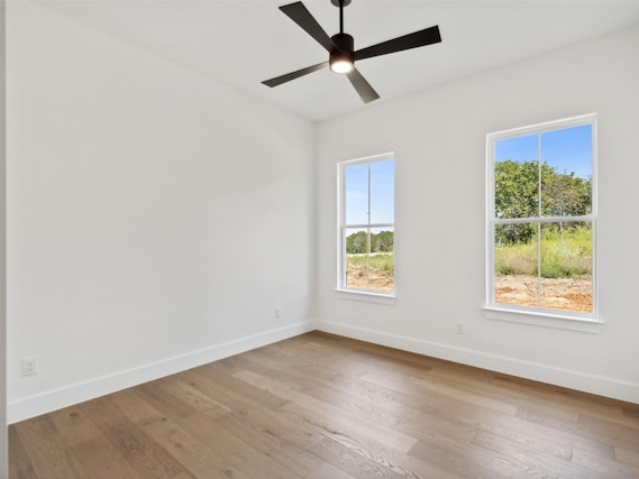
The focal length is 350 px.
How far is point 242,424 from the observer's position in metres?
2.39

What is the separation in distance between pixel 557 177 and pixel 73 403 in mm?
4327

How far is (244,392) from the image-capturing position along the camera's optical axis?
9.46 feet

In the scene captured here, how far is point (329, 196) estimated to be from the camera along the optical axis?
15.4ft

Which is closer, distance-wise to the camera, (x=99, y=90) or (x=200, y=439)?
(x=200, y=439)

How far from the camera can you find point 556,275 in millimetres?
3084

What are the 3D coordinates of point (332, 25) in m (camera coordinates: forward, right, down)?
(2.67, 0.10, -1.62)

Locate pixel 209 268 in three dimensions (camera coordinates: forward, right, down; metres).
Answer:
(3.57, -1.11, 0.30)

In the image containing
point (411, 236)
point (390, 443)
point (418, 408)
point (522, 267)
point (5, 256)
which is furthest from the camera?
point (411, 236)

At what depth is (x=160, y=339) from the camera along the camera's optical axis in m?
3.19

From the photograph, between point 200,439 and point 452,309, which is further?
point 452,309

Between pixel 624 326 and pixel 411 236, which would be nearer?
pixel 624 326

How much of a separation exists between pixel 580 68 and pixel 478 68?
2.63 ft

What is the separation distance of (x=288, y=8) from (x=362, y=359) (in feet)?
10.1

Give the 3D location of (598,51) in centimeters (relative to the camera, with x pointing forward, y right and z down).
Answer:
(282, 223, -151)

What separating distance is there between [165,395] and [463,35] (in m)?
3.74

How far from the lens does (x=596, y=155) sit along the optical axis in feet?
9.32

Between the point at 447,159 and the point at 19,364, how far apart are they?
3943 mm

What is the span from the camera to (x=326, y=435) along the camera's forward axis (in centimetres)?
226

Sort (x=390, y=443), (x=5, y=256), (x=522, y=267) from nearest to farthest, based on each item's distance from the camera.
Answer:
(x=5, y=256) < (x=390, y=443) < (x=522, y=267)

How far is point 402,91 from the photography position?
3.81 m

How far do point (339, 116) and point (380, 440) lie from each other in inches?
145

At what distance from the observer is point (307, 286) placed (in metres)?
4.70
